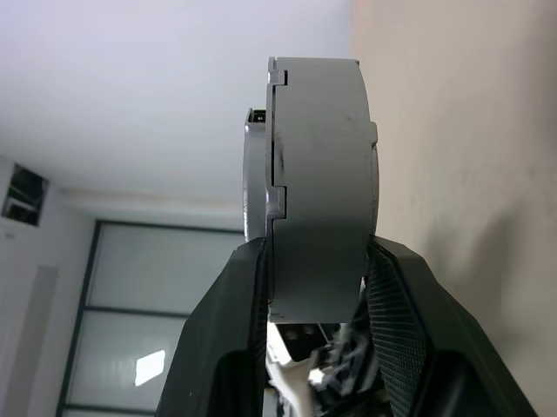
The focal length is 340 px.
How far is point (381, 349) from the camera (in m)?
0.08
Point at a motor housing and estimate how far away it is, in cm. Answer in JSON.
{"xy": [322, 174], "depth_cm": 8.8}
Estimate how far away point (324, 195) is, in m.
0.09
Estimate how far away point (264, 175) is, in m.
0.10
